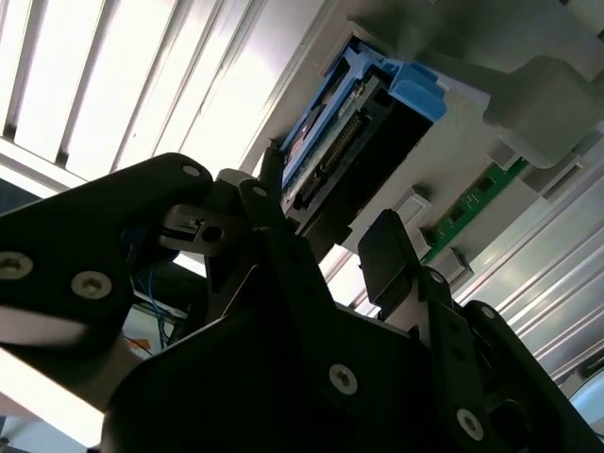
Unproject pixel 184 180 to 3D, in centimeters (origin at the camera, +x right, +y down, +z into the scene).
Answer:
(-3.2, -1.2, 10.2)

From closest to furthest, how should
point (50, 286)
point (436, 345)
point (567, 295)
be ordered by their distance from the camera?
1. point (50, 286)
2. point (436, 345)
3. point (567, 295)

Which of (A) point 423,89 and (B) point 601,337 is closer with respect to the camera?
(A) point 423,89

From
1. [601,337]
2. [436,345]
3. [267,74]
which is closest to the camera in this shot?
[436,345]

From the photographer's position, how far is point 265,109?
0.879 ft

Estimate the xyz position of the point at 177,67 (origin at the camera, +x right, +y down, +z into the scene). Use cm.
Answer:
(-8.5, -10.8, 25.5)

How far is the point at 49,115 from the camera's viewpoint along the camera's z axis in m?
0.27

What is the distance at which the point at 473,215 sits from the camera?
26.6 cm

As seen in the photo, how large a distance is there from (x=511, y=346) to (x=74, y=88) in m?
0.30

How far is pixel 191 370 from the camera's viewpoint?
6.2 centimetres

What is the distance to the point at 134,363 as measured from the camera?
66 mm

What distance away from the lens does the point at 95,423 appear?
59mm

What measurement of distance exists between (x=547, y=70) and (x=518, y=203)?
196 mm

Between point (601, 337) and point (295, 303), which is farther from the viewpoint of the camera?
point (601, 337)

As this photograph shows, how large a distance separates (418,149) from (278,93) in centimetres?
10.8

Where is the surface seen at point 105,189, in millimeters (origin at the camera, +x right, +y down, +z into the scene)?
(-45, -8, 86)

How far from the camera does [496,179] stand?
262 mm

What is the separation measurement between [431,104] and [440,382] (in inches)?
2.87

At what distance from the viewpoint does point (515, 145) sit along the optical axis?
0.427 ft

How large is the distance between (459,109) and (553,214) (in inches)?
5.07

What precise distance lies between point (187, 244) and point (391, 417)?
71 mm

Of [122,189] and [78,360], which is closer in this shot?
[78,360]

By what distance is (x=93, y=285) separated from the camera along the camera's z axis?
0.210ft
